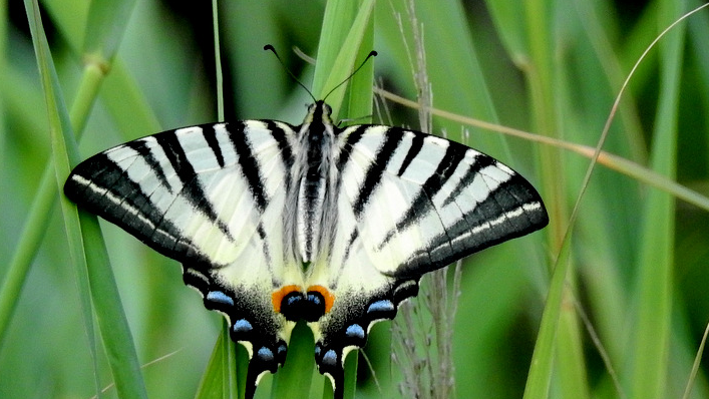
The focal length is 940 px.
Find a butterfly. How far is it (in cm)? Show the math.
Location: (306, 224)
Opposite edges: (68, 195), (541, 228)
Size in pixels = √((541 − 68)² + (228 − 195)²) = 474 px
Real size ≈ 7.0 cm
Distance = focal length × real size / size in pixels = 940 × 7.0 / 474 = 13.9 cm
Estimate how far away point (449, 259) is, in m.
0.13
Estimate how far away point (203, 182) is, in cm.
14.2
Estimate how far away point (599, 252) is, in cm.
18.7
